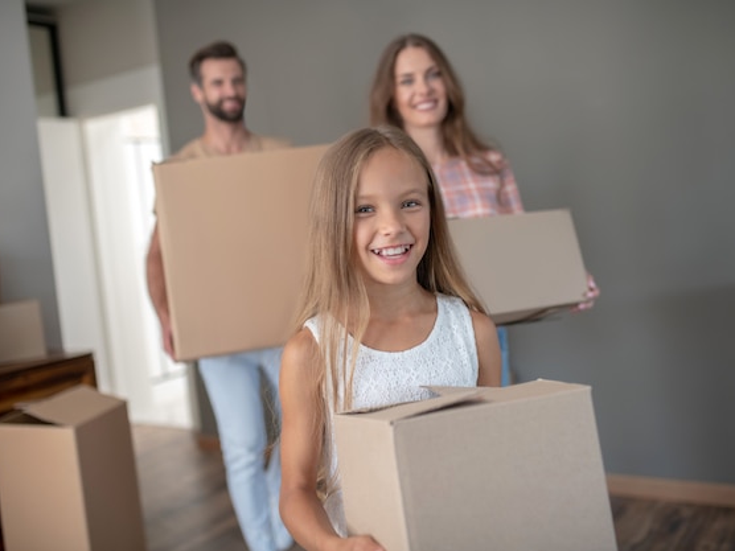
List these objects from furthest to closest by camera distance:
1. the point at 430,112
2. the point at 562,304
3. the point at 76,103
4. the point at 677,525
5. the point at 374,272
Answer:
the point at 76,103 > the point at 677,525 > the point at 430,112 > the point at 562,304 > the point at 374,272

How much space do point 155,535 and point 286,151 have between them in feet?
5.50

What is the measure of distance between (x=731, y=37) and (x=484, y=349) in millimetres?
1711

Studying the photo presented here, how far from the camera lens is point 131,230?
15.8ft

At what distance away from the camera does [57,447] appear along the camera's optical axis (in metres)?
2.01

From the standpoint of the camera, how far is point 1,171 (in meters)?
2.78

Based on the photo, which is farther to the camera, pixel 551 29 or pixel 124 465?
pixel 551 29

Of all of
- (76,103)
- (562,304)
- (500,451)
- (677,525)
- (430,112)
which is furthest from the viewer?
(76,103)

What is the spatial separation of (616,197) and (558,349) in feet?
1.86

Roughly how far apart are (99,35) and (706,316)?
339 cm

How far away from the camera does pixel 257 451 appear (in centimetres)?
226

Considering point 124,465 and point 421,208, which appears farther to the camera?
point 124,465

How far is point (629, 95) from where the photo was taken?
8.90 feet

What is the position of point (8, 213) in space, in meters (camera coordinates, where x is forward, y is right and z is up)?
(2.80, -1.19, 0.21)

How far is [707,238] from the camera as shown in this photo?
262 cm

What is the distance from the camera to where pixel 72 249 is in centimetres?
469

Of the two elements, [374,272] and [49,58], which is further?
[49,58]

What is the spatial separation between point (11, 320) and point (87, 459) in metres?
0.70

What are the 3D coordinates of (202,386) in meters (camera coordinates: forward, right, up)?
(3.89, -0.76, -0.51)

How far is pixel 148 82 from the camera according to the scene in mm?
4245

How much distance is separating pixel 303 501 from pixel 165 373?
4659 millimetres

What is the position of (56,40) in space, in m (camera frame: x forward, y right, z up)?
(4.71, -1.74, 1.32)

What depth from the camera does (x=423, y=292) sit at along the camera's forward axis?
136 cm
